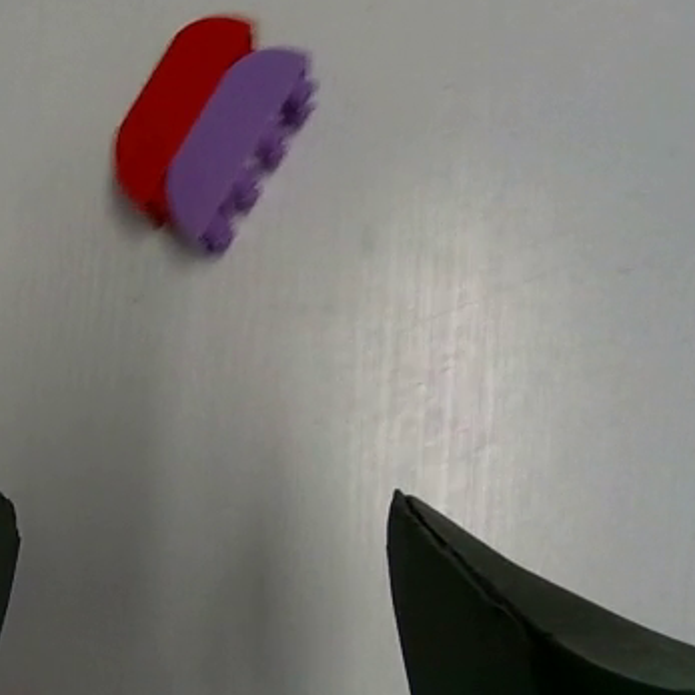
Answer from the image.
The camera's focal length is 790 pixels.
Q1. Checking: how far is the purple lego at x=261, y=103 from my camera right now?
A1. I'd estimate 0.230m.

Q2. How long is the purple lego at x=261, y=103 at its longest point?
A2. Looks like 0.064m.

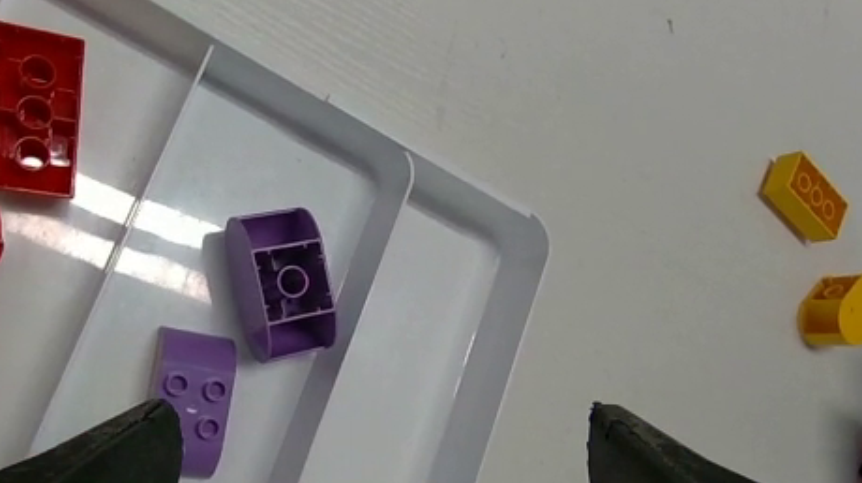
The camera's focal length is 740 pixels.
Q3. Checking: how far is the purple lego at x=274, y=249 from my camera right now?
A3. I'd estimate 0.302m.

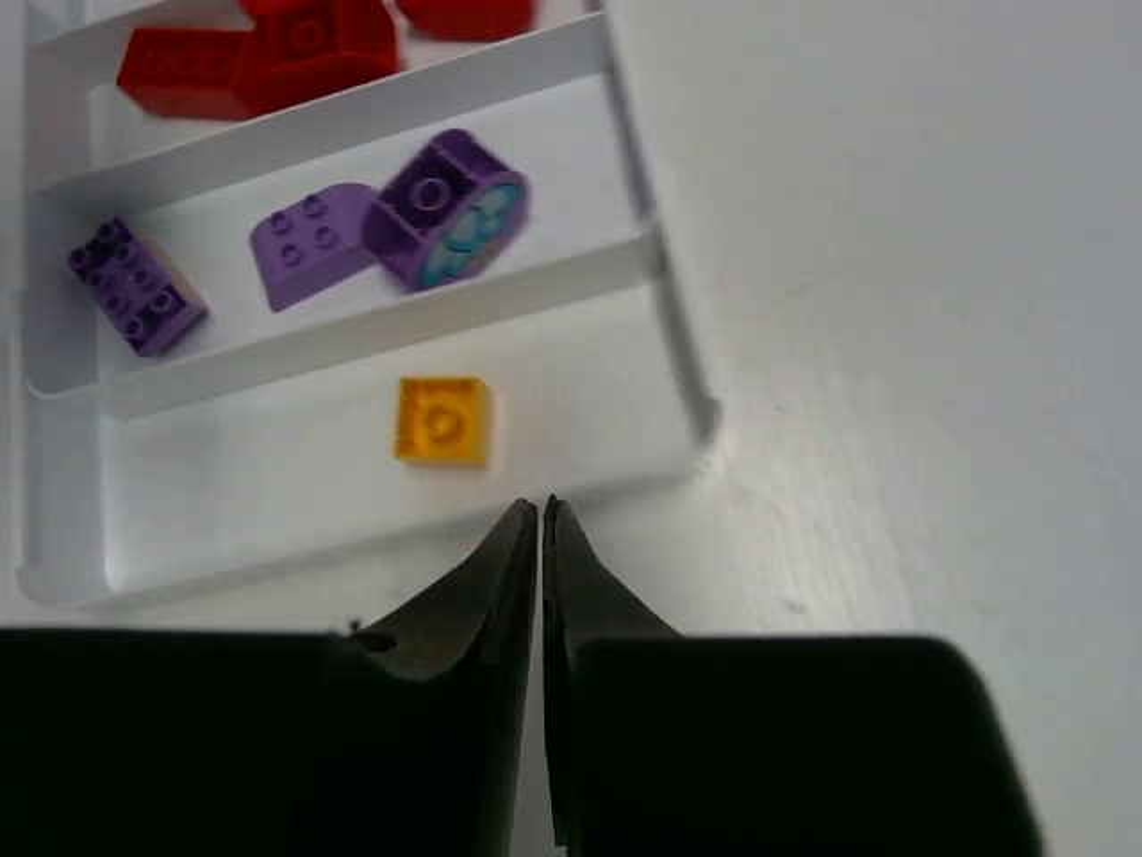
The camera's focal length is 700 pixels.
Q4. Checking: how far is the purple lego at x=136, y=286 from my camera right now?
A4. I'd estimate 0.297m.

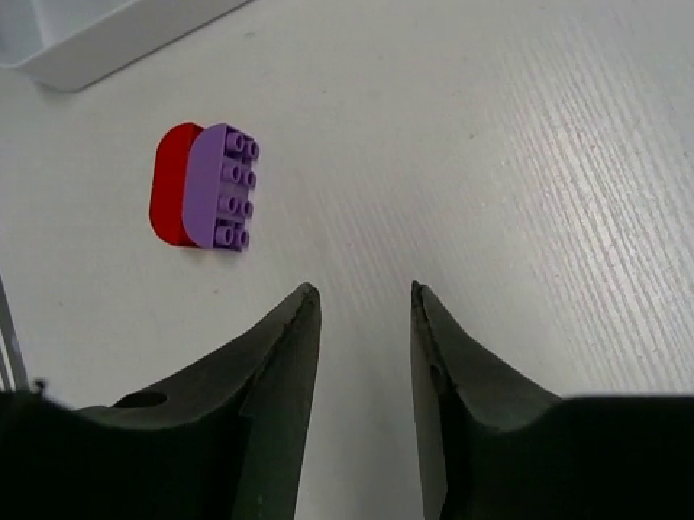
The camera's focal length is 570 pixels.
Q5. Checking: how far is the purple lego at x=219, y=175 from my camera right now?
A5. I'd estimate 0.281m.

